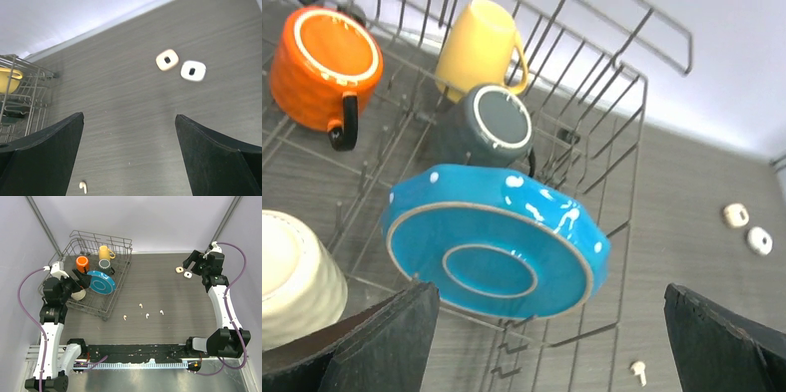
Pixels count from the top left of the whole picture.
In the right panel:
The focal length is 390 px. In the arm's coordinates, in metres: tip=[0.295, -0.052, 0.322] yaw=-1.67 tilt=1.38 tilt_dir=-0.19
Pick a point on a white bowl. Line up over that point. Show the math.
White bowl: at (279, 274)
Spot straight below the gripper: (411, 385)
Error right in the image ≈ -0.116 m
Error up in the image ≈ 0.049 m
Image right, in the arm's axes = (cos(yaw), sin(yaw)) = (cos(-1.67), sin(-1.67)) = (-0.099, -0.995)
Image up, in the arm's axes = (-sin(yaw), cos(yaw)) = (0.995, -0.099)
Move = error right * image right + error up * image up = -0.116 * (-0.099, -0.995) + 0.049 * (0.995, -0.099) = (0.060, 0.111) m
Target = tip + move = (0.295, -0.052) + (0.060, 0.111) = (0.355, 0.059) m
Distance to move = sqrt(0.060^2 + 0.111^2) = 0.126 m
Lined up before the move (within 0.02 m)? 0.126 >= 0.02, so no
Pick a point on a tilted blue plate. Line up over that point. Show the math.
Tilted blue plate: at (493, 260)
Spot straight below the gripper: (411, 385)
Error right in the image ≈ 0.024 m
Error up in the image ≈ 0.079 m
Image right, in the arm's axes = (cos(yaw), sin(yaw)) = (cos(-1.67), sin(-1.67)) = (-0.099, -0.995)
Image up, in the arm's axes = (-sin(yaw), cos(yaw)) = (0.995, -0.099)
Move = error right * image right + error up * image up = 0.024 * (-0.099, -0.995) + 0.079 * (0.995, -0.099) = (0.076, -0.032) m
Target = tip + move = (0.295, -0.052) + (0.076, -0.032) = (0.371, -0.084) m
Distance to move = sqrt(0.076^2 + (-0.032)^2) = 0.082 m
Lined up before the move (within 0.02 m)? 0.082 >= 0.02, so no
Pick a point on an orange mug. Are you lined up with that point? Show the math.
Orange mug: at (324, 66)
Spot straight below the gripper: (411, 385)
Error right in the image ≈ -0.139 m
Error up in the image ≈ 0.249 m
Image right, in the arm's axes = (cos(yaw), sin(yaw)) = (cos(-1.67), sin(-1.67)) = (-0.099, -0.995)
Image up, in the arm's axes = (-sin(yaw), cos(yaw)) = (0.995, -0.099)
Move = error right * image right + error up * image up = -0.139 * (-0.099, -0.995) + 0.249 * (0.995, -0.099) = (0.262, 0.114) m
Target = tip + move = (0.295, -0.052) + (0.262, 0.114) = (0.557, 0.062) m
Distance to move = sqrt(0.262^2 + 0.114^2) = 0.286 m
Lined up (within 0.02 m)? 0.286 >= 0.02, so no
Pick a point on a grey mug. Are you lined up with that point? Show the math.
Grey mug: at (498, 125)
Spot straight below the gripper: (411, 385)
Error right in the image ≈ 0.022 m
Error up in the image ≈ 0.237 m
Image right, in the arm's axes = (cos(yaw), sin(yaw)) = (cos(-1.67), sin(-1.67)) = (-0.099, -0.995)
Image up, in the arm's axes = (-sin(yaw), cos(yaw)) = (0.995, -0.099)
Move = error right * image right + error up * image up = 0.022 * (-0.099, -0.995) + 0.237 * (0.995, -0.099) = (0.234, -0.045) m
Target = tip + move = (0.295, -0.052) + (0.234, -0.045) = (0.529, -0.097) m
Distance to move = sqrt(0.234^2 + (-0.045)^2) = 0.238 m
Lined up (within 0.02 m)? 0.238 >= 0.02, so no
